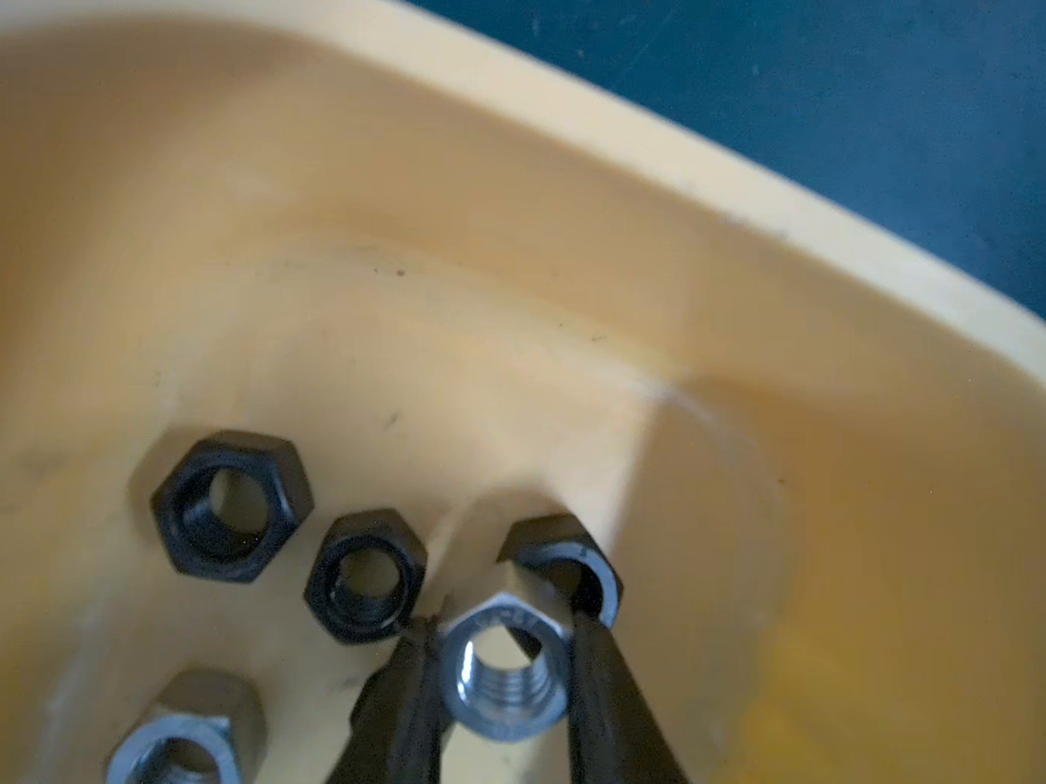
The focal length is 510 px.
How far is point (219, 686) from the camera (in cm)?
10.2
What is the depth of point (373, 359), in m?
0.106
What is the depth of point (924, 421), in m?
0.069
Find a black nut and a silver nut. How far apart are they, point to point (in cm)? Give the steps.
Black nut: at (211, 550), depth ≈ 9.5 cm
Silver nut: at (509, 705), depth ≈ 8.7 cm
Offset in the image plane ≈ 6.0 cm
Depth offset = 9.5 - 8.7 = 0.8 cm
Straight-line distance = sqrt(offset in the image plane^2 + depth offset^2) = sqrt(6.0^2 + 0.8^2) = 6.1 cm
